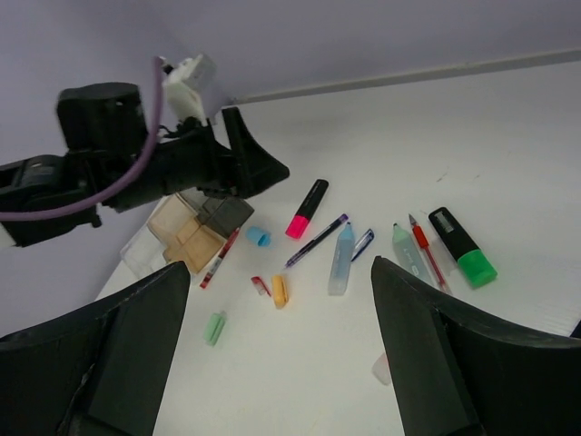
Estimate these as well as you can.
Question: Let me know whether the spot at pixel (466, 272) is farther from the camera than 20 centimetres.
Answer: Yes

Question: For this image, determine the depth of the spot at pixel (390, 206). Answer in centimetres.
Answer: 47.7 centimetres or so.

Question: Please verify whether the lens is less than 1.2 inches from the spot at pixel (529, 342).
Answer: No

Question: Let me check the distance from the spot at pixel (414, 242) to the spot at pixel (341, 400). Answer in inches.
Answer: approx 7.6 inches

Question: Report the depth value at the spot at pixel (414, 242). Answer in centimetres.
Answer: Somewhere near 42.3 centimetres.

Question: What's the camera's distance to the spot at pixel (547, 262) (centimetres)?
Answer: Approximately 34.0 centimetres.

